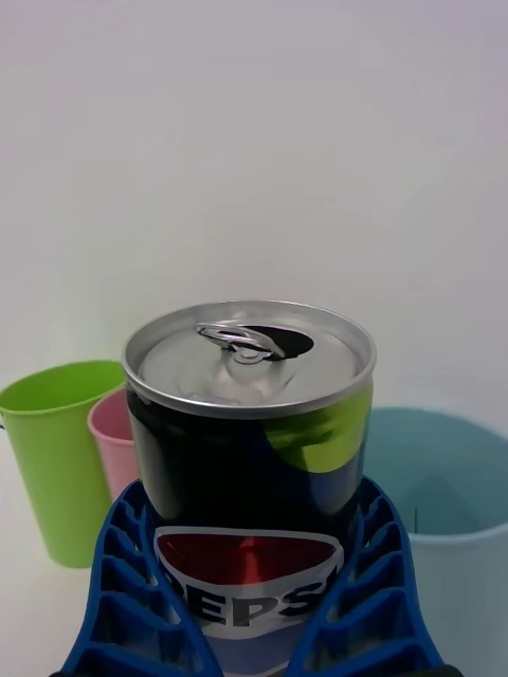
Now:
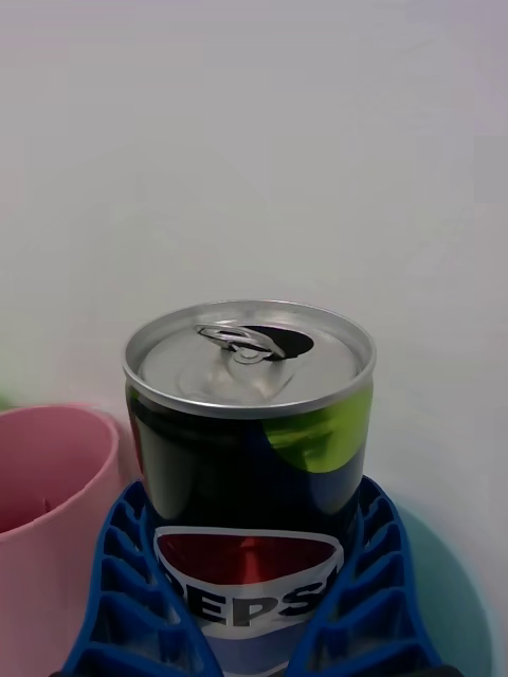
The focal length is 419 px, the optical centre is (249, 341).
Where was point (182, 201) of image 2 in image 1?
[305, 214]
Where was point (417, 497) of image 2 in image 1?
[480, 419]
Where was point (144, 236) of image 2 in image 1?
[275, 240]
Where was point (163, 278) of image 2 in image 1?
[288, 269]
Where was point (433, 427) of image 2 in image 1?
[489, 362]
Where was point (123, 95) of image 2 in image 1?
[265, 148]
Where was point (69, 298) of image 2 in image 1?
[214, 289]
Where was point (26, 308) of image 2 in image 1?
[179, 299]
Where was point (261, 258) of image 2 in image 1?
[361, 249]
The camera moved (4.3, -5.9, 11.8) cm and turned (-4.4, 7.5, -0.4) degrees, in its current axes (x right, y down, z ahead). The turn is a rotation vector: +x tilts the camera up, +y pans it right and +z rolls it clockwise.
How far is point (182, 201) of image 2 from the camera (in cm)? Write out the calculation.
Same point in image 1: (305, 214)
Lens distortion: small
Corrected for the turn = (305, 214) rotated by (4.4, -7.5, 0.4) degrees = (252, 179)
Disparity in x = 252 − 182 = 70 px
Pixels from centre = 252 − 249 = 3 px
Depth = (focal length × move right − pixels from centre × move ahead) / disparity = (419 × 4.3 − 3 × 11.8) / 70 = (1801.7 − 35.4) / 70 = 1766.3 / 70 = 25.2 cm
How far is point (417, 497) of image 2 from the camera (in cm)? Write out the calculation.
Same point in image 1: (480, 419)
Lens distortion: small
Corrected for the turn = (480, 419) rotated by (4.4, -7.5, 0.4) degrees = (410, 384)
Disparity in y = 384 − 497 = -113 px
Pixels from centre = 384 − 341 = 43 px
Depth = (focal length × move down − pixels from centre × move ahead) / disparity = (419 × (-5.9) − 43 × 11.8) / (-113) = (-2472.1 − 507.4) / (-113) = -2979.5 / (-113) = 26.4 cm
